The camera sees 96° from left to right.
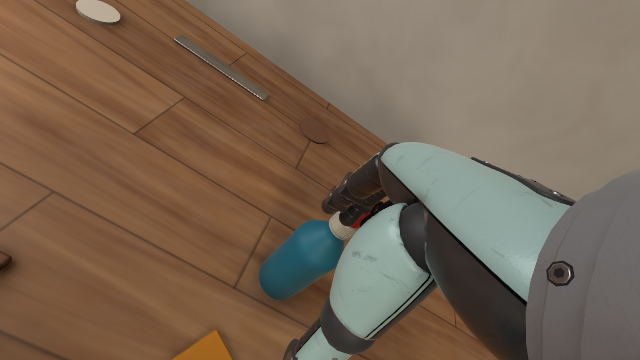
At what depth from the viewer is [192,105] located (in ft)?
1.603

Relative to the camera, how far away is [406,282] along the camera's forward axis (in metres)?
0.085

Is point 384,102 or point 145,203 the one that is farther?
point 384,102

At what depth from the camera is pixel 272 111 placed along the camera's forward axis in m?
0.591

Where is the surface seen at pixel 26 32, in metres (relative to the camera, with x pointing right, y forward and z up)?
(-0.410, 0.407, 0.206)

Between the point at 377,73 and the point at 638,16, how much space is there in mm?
970

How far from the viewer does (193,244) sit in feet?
1.178

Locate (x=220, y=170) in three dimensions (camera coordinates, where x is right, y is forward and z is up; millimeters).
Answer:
(-151, 443, 14)

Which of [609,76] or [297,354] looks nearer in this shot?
[297,354]

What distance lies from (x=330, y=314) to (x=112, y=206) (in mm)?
336

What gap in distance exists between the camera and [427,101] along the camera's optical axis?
4.842 ft

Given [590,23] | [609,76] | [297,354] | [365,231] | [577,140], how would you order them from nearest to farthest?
[365,231]
[297,354]
[590,23]
[609,76]
[577,140]

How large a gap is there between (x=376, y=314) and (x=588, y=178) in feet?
6.520

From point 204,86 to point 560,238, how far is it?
0.570 metres

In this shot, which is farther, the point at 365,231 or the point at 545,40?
the point at 545,40

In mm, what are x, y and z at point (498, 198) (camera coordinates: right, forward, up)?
(42, 68, -4)

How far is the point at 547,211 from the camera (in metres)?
0.062

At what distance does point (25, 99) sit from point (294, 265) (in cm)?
38.4

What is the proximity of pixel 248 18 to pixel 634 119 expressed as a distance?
6.018 ft

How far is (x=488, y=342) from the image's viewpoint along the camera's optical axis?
2.43 inches

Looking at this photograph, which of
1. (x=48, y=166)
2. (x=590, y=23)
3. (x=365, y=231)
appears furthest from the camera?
(x=590, y=23)

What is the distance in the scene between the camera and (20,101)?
0.350m

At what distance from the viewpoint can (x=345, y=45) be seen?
1.404 meters
